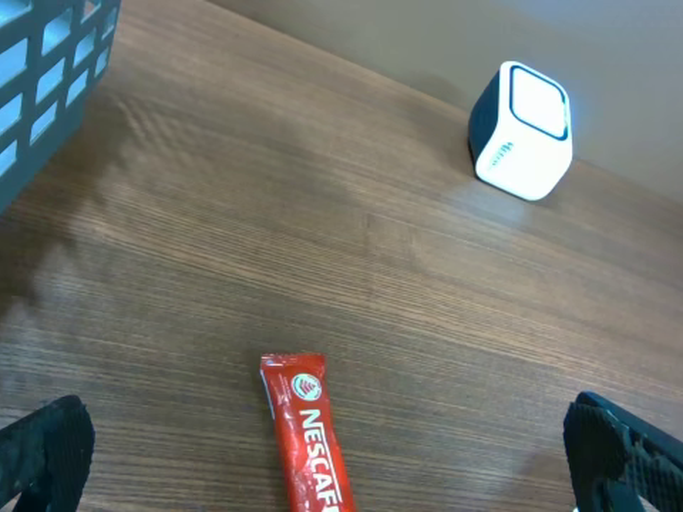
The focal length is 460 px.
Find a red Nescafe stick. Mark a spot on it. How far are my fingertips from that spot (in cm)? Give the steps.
Where the fingertips would meet: pixel (326, 420), depth ≈ 9.5 cm
Red Nescafe stick: pixel (290, 370), depth ≈ 22.2 cm
Forward = object depth - fingertip depth = 22.2 - 9.5 = 12.7 cm
Right of the fingertips ≈ -1.8 cm
Down from the fingertips ≈ 2.1 cm
Distance = √(forward² + right² + down²) = √(12.7² + (-1.8)² + 2.1²) = 13.0 cm
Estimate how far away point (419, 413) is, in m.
0.250
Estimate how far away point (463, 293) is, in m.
0.336
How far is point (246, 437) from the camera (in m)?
0.205
